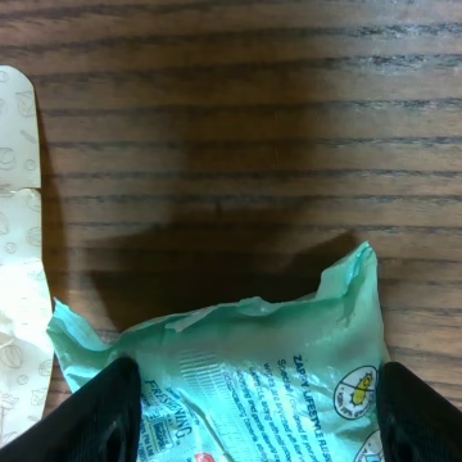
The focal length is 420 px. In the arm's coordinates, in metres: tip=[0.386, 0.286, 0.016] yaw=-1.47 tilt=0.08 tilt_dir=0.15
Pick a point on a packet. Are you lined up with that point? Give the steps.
Packet: pixel (261, 367)
Going straight down, the gripper lands at: (268, 381)
Offset right in the image ≈ -0.001 m
Offset up in the image ≈ 0.007 m
Image right, in the arm's axes = (cos(yaw), sin(yaw)) = (cos(-1.47), sin(-1.47)) = (0.101, -0.995)
Image up, in the arm's axes = (-sin(yaw), cos(yaw)) = (0.995, 0.101)
Move = offset right * image right + offset up * image up = -0.001 * (0.101, -0.995) + 0.007 * (0.995, 0.101) = (0.007, 0.002) m
Target = tip + move = (0.386, 0.286) + (0.007, 0.002) = (0.393, 0.288) m
Distance to move = sqrt(0.007^2 + 0.002^2) = 0.007 m
Lined up (within 0.02 m)? 0.007 < 0.02, so yes
